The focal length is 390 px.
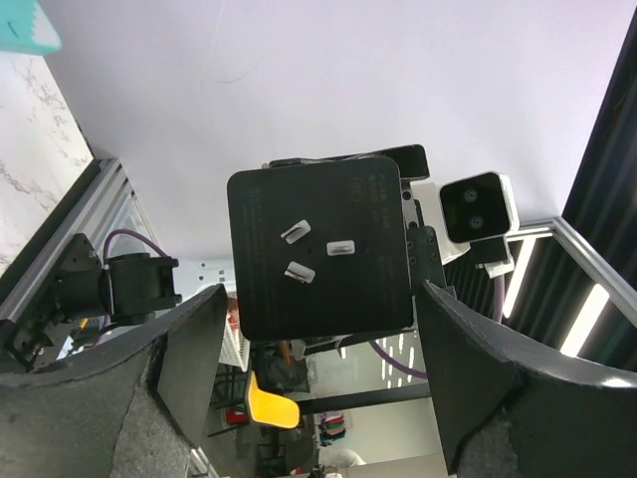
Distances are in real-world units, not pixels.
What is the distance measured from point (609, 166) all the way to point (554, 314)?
1137 millimetres

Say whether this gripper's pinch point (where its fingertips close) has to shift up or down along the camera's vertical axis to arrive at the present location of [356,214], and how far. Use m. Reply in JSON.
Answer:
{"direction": "up", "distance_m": 0.027}

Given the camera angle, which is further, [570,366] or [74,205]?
[74,205]

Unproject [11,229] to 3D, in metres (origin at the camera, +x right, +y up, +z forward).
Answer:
(-0.359, 0.012, 0.442)

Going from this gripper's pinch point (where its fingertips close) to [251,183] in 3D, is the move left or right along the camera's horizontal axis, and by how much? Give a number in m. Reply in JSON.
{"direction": "left", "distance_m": 0.023}

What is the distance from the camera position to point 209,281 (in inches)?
20.20

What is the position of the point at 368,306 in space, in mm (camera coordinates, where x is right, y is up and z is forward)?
(15, -22, 131)

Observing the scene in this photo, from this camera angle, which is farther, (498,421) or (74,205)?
(74,205)

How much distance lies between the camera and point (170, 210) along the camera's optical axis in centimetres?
80.9

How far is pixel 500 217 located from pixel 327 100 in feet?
1.670

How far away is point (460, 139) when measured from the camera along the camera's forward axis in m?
0.761

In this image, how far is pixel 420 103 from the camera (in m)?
0.705

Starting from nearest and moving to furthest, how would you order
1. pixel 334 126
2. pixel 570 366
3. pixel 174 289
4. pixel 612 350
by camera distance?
pixel 570 366 → pixel 174 289 → pixel 334 126 → pixel 612 350

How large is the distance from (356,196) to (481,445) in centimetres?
8.0

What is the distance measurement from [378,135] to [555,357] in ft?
2.298

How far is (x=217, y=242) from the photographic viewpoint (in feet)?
2.874

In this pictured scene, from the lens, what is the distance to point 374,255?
0.132 meters

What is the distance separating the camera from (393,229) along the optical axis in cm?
13.2

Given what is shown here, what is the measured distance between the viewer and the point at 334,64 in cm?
64.8

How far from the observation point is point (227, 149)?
28.84 inches

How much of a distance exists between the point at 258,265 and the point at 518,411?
89mm

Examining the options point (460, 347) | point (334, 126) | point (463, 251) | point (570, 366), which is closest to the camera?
point (570, 366)

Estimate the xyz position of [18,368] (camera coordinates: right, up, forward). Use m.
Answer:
(-0.333, -0.140, 0.420)

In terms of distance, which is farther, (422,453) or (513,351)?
(422,453)

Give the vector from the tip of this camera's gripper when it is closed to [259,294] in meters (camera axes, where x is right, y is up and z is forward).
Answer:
(-0.020, 0.000, -0.016)

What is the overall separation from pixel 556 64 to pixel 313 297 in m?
0.765

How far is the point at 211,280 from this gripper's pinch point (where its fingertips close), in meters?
0.396
